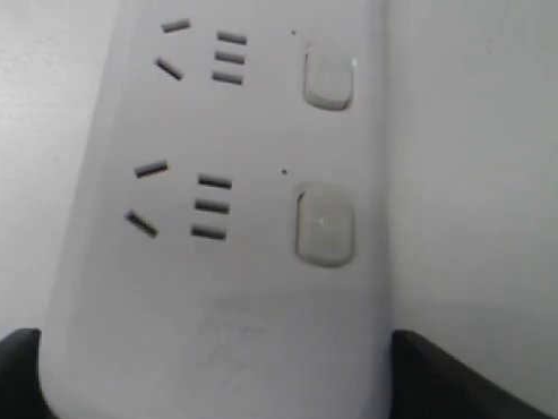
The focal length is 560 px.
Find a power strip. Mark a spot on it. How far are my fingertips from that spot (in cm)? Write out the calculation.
Where the fingertips would meet: pixel (219, 395), depth: about 12.0 cm
Power strip: pixel (217, 327), depth: about 9.8 cm
Ahead = object depth - fingertip depth = 9.8 - 12.0 = -2.2 cm
Right of the fingertips: about -0.1 cm
Down from the fingertips: about -1.8 cm
Straight-line distance = sqrt(ahead^2 + right^2 + down^2) = sqrt((-2.2)^2 + (-0.1)^2 + (-1.8)^2) = 2.8 cm
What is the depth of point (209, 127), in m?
0.115
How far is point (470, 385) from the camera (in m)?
0.092
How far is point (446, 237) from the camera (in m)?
0.151
